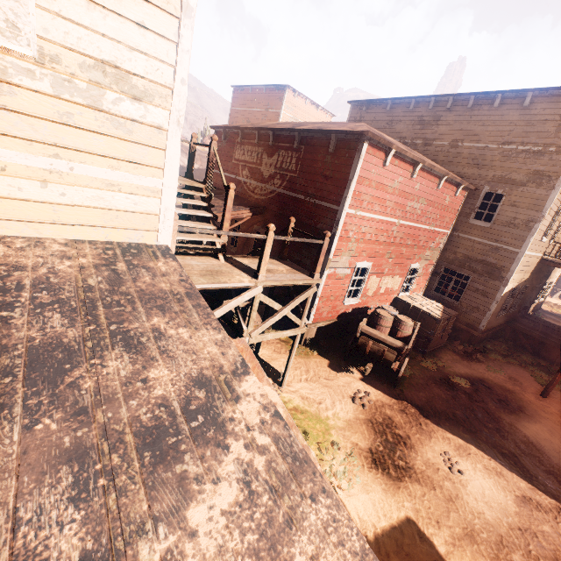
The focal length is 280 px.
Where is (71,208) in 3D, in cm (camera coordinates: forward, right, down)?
(305, -228, -79)

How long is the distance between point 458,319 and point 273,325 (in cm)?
950

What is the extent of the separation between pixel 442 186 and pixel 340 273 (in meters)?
5.97

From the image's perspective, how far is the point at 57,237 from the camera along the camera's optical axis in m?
3.08

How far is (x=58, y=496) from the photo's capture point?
1.22m

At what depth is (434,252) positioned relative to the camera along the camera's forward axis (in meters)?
13.4

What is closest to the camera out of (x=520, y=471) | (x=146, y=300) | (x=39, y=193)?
(x=146, y=300)

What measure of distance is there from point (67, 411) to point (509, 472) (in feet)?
32.2

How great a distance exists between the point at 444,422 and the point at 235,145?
45.1 feet

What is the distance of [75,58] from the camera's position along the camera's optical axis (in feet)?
8.59

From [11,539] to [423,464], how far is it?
7947 millimetres

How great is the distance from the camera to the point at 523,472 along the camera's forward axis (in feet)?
23.6

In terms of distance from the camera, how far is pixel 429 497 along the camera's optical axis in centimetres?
593

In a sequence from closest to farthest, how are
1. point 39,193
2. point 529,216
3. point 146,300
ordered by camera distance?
1. point 146,300
2. point 39,193
3. point 529,216

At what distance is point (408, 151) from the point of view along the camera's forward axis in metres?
8.95

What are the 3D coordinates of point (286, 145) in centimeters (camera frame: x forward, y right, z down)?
(1051, 21, -504)

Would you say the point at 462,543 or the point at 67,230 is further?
the point at 462,543

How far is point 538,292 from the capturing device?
1844 cm

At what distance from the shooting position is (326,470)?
19.2 feet

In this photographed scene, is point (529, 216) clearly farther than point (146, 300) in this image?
Yes

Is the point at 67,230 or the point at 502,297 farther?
the point at 502,297

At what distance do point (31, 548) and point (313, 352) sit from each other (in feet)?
30.7

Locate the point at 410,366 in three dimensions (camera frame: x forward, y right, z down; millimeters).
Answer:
(10797, 5010, 3323)
